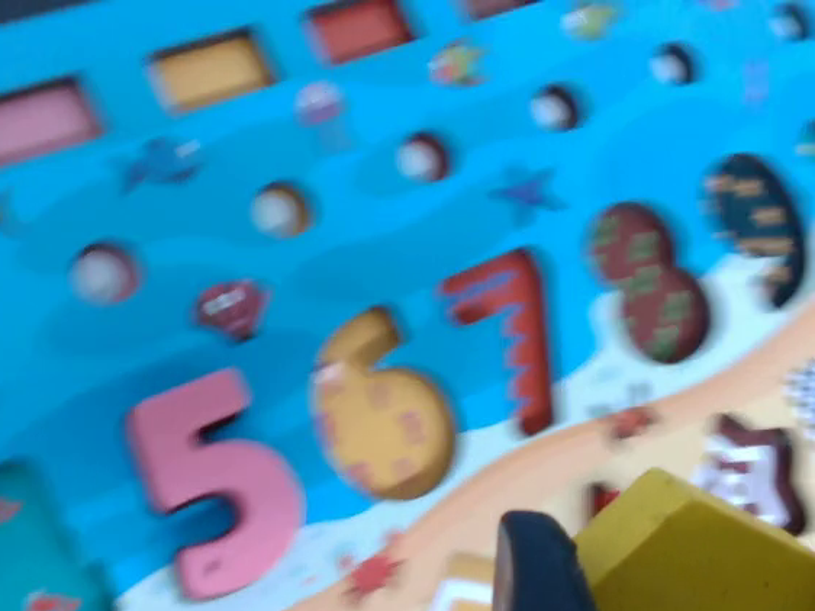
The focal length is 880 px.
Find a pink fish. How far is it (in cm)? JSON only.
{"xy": [232, 305], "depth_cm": 17.6}
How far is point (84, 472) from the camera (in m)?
0.160
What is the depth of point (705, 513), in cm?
10.1
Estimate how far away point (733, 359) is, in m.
0.214
